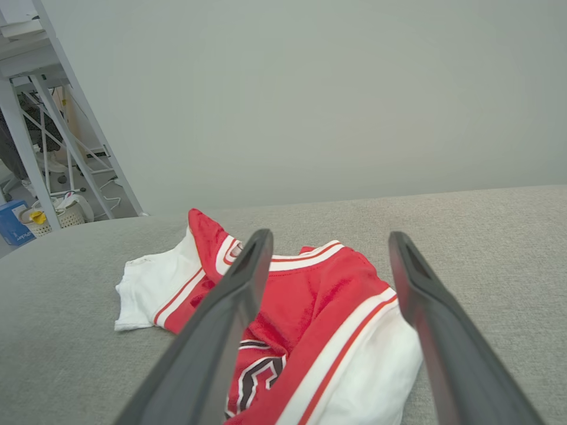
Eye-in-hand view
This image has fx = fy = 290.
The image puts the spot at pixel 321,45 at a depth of 51 cm.
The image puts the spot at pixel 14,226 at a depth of 142 cm.
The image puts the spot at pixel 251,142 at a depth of 65 cm.
